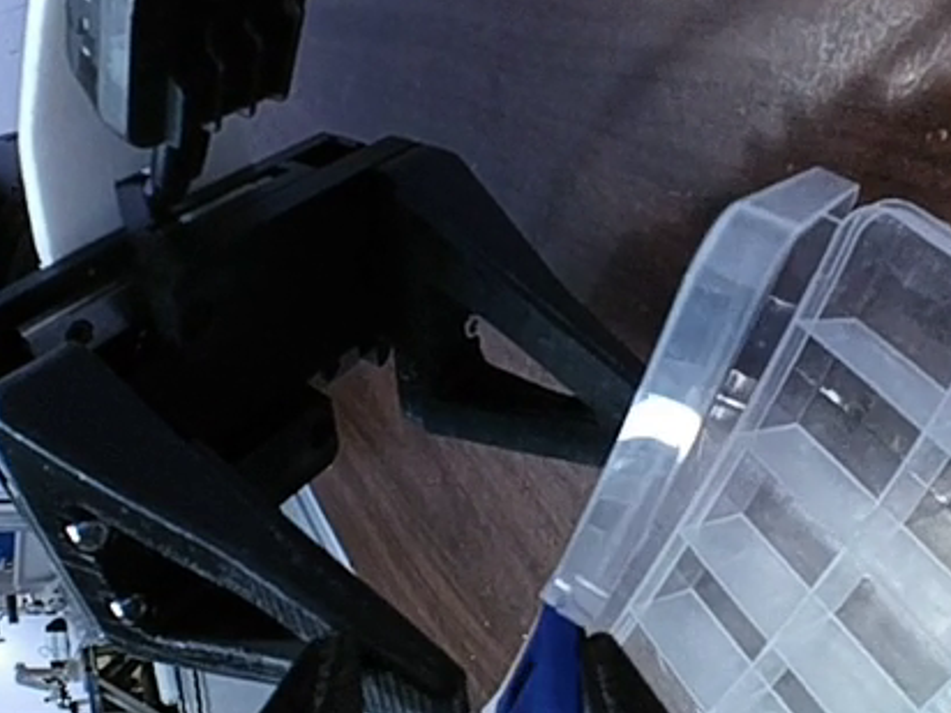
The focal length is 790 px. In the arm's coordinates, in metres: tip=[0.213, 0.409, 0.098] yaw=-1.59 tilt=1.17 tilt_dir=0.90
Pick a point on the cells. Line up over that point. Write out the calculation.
Cells: pixel (899, 464)
Going straight down, the gripper lands at: (460, 670)
Error right in the picture ≈ 0.014 m
Error up in the picture ≈ 0.019 m
Picture right, in the arm's axes = (cos(yaw), sin(yaw)) = (cos(-1.59), sin(-1.59)) = (-0.019, -1.000)
Picture up, in the arm's axes = (-sin(yaw), cos(yaw)) = (1.000, -0.019)
Move = error right · picture right + error up · picture up = 0.014 · (-0.019, -1.000) + 0.019 · (1.000, -0.019) = (0.019, -0.014) m
Goal = tip + move = (0.213, 0.409) + (0.019, -0.014) = (0.232, 0.395) m
Distance to move = √(0.019² + (-0.014)²) = 0.024 m
Lined up before the move (within 0.02 m)? 0.024 ≥ 0.02, so no
